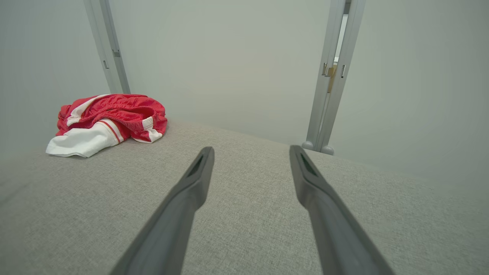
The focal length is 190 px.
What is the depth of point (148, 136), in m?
0.370
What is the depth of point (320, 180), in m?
0.081
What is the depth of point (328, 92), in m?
0.577
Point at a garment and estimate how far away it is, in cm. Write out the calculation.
Position in the image: (109, 120)
Edge pixels: (56, 134), (164, 110)
Apparent size = sqrt((164 - 56)^2 + (134 - 110)^2) = 111 px
Physical size: about 22.7 cm
Distance from the camera = focal length * physical size / apparent size = 190 * 22.7 / 111 = 38.9 cm
